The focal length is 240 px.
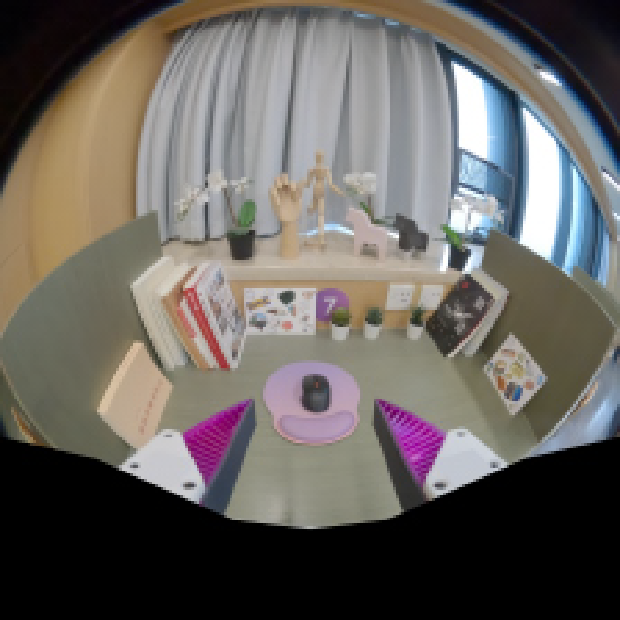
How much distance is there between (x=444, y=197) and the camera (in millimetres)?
901

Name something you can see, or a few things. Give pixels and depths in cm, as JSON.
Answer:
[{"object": "round lilac mouse mat", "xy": [308, 402], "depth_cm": 50.3}, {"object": "flat book", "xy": [134, 394], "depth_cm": 39.0}]

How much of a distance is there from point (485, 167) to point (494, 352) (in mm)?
1151

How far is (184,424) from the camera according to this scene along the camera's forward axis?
45.2 cm

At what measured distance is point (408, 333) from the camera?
2.471 ft

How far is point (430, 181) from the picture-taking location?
89.4 cm

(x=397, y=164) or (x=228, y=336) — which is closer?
(x=228, y=336)

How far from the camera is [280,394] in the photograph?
0.55m

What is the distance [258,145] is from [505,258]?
946 mm

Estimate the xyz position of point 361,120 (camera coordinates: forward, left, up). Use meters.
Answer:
(0.761, -0.212, 0.788)

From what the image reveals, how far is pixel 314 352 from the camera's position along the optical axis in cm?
68.9

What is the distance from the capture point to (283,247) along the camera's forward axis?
698mm

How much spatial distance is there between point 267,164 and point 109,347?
2.560ft

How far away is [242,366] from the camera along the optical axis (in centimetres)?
62.6

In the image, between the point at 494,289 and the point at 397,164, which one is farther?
the point at 397,164

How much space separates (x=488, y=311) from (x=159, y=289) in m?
0.88

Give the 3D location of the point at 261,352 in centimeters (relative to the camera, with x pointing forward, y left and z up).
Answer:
(67.7, 14.0, -12.5)

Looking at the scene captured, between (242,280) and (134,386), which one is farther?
(242,280)
